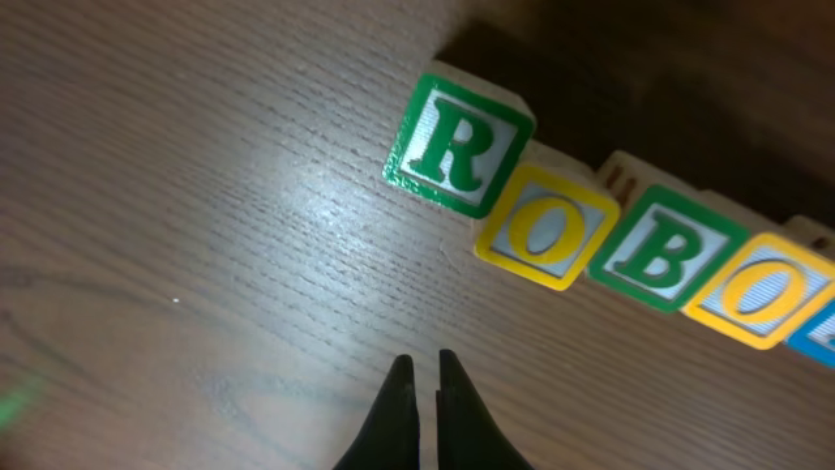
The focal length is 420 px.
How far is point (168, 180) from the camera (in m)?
0.152
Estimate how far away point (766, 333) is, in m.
0.117
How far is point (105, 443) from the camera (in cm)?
22.9
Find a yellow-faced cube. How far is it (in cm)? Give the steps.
Position in the image: (555, 214)
Edges: (502, 194), (596, 248)
Apparent size = √((596 - 502)² + (248 - 194)²) = 108 px
Real size ≈ 2.9 cm
Distance from the camera = focal length × real size / apparent size = 420 × 2.9 / 108 = 11.3 cm
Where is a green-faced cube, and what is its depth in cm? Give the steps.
Position in the image: (465, 132)
Edges: (405, 118), (514, 165)
Apparent size = √((514 - 405)² + (165 - 118)²) = 119 px
Real size ≈ 2.9 cm
Distance from the camera = focal length × real size / apparent size = 420 × 2.9 / 119 = 10.2 cm
